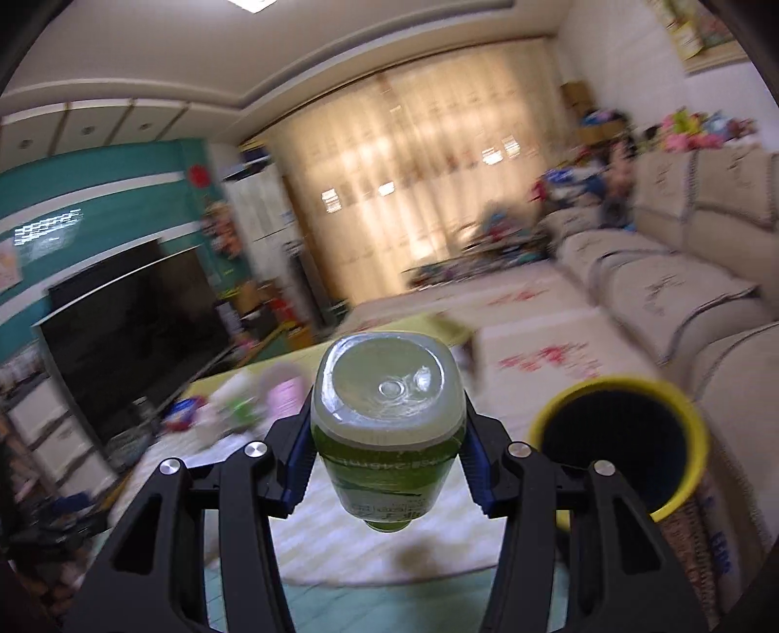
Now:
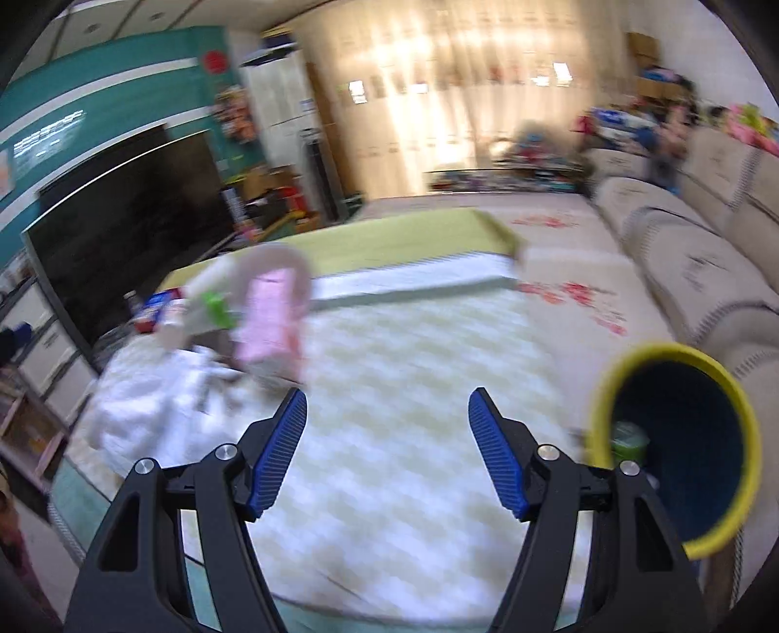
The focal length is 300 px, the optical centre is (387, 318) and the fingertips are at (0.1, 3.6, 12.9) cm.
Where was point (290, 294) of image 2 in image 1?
[299, 395]
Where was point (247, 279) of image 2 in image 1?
[265, 387]
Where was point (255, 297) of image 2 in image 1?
[273, 399]
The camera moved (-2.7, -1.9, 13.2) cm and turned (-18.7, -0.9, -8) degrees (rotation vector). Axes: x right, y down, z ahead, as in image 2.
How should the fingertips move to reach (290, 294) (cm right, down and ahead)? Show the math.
Match in image 1: (299, 395)
Lens distortion: too large to triangulate
Estimated depth ~ 27.6 cm
Right of the camera ~ -9.3 cm
Down from the camera ~ -2.3 cm
Offset = (right, down, depth) - fingertips = (-9.3, -2.3, 27.6) - (0.1, 3.6, 12.9) = (-9.4, -5.9, 14.7) cm
If I closed now, would that point be between the fingertips? no
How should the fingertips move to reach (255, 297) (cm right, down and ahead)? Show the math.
Match in image 1: (273, 399)
Lens distortion: too large to triangulate
Estimated depth ~ 27.5 cm
Right of the camera ~ -13.0 cm
Down from the camera ~ -2.1 cm
Offset = (right, down, depth) - fingertips = (-13.0, -2.1, 27.5) - (0.1, 3.6, 12.9) = (-13.1, -5.7, 14.6) cm
If I closed now, would that point be between the fingertips? no
